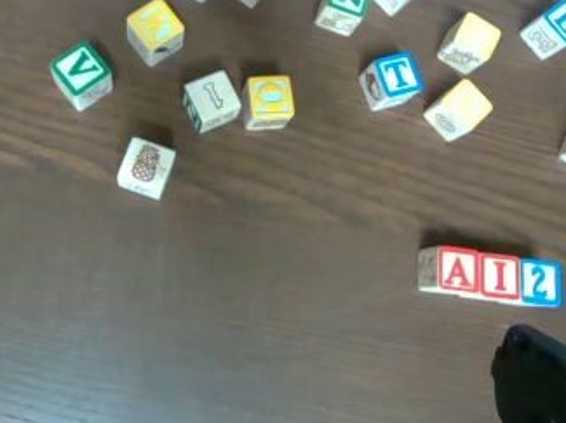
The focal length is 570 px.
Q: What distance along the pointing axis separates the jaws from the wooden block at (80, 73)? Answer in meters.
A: Around 0.292 meters.
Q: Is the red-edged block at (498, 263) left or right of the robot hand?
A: Right.
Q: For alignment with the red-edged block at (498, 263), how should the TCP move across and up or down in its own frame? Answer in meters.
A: Right by 0.191 meters; down by 0.161 meters.
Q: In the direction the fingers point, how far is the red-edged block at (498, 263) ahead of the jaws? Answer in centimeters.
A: Around 24.3 centimeters.
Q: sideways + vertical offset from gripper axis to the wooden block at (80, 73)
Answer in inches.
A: Left by 3.6 inches; down by 1.7 inches.
